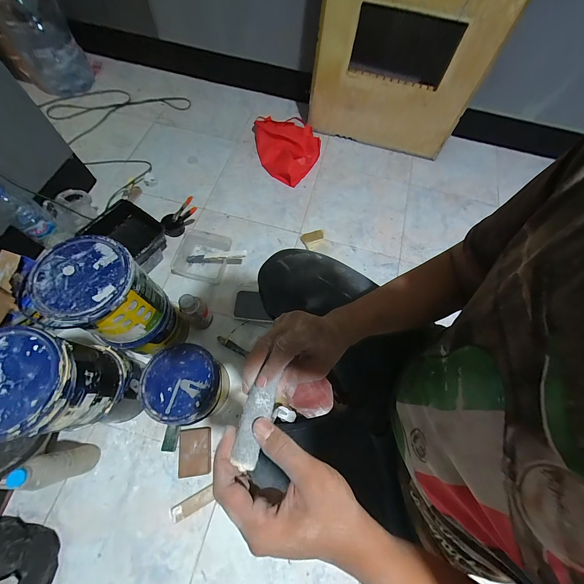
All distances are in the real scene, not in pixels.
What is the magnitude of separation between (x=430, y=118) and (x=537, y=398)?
1287 millimetres

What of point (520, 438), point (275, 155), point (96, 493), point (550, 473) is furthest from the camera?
point (275, 155)

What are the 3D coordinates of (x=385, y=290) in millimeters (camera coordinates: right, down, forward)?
(136, -2, 394)

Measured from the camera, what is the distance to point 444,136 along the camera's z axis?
1168mm

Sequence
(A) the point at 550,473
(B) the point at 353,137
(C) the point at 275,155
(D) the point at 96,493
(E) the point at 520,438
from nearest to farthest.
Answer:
(A) the point at 550,473, (E) the point at 520,438, (D) the point at 96,493, (C) the point at 275,155, (B) the point at 353,137

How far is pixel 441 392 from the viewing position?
323mm

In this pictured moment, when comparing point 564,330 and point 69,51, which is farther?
point 69,51

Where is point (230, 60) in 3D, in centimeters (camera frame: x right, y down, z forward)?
(-29.7, -111.6, 130.4)

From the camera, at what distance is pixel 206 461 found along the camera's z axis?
2.341 ft

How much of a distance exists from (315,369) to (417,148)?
1.326 metres

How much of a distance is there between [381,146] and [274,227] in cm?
71.0

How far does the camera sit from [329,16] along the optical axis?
91.2 centimetres

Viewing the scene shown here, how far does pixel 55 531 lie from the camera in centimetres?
67.2

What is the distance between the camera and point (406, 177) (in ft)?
3.929

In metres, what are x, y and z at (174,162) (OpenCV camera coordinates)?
(-0.501, -0.551, 1.149)

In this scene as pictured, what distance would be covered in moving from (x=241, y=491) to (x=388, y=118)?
1383 millimetres

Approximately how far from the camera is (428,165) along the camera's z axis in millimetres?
1241

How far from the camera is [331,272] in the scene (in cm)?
50.7

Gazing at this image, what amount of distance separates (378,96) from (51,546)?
1.720 metres

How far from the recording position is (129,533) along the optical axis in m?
0.677

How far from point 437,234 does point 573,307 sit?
95.7cm

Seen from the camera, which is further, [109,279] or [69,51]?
[69,51]

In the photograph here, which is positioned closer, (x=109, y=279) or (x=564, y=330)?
(x=564, y=330)
